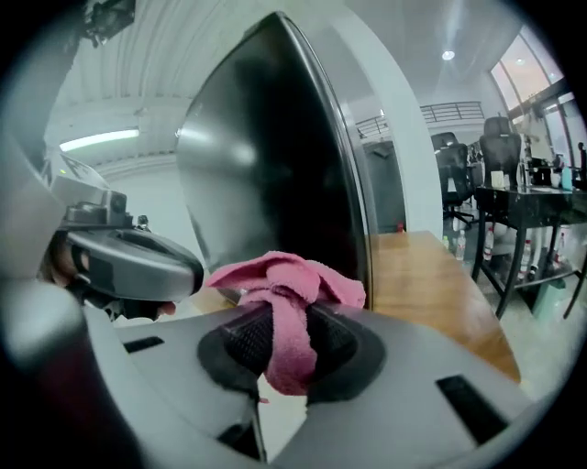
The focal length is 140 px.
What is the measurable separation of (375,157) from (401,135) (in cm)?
50.3

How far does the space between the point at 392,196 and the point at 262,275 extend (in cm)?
137.8

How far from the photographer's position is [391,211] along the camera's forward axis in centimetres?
110.4

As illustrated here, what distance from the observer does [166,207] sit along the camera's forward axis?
2.33m

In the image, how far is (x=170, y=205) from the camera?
2385mm

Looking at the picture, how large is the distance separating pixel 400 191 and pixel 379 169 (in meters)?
0.28

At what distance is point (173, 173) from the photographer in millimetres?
2405

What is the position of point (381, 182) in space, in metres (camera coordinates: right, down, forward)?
(0.805, -0.450, 1.095)

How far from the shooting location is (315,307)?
8.9cm

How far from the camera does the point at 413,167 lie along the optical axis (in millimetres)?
604

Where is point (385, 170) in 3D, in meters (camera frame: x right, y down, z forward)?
(0.828, -0.547, 1.036)

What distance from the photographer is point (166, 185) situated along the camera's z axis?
90.48 inches

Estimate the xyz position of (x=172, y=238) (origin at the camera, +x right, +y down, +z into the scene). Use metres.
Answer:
(-2.574, 0.141, 2.430)

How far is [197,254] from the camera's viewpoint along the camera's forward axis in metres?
2.85

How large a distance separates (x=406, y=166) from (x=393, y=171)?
1.487 ft

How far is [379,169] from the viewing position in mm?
1068

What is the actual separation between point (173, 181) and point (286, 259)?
370.1cm
